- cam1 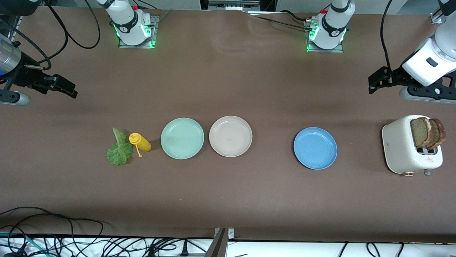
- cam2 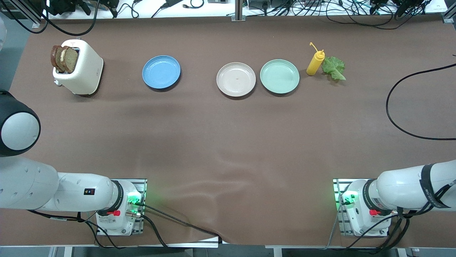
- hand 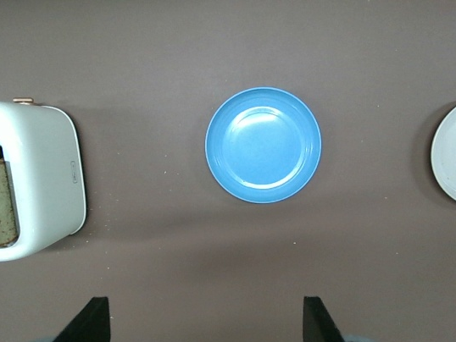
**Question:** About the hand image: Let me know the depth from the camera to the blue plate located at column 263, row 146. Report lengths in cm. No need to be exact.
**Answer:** 58

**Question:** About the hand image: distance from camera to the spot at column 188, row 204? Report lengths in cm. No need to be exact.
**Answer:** 60

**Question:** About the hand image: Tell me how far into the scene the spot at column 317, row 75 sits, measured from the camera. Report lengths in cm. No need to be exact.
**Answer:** 57

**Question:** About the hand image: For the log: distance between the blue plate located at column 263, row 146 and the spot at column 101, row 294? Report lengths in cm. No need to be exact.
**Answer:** 42

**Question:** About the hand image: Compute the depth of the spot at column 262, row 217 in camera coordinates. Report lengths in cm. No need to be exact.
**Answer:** 60

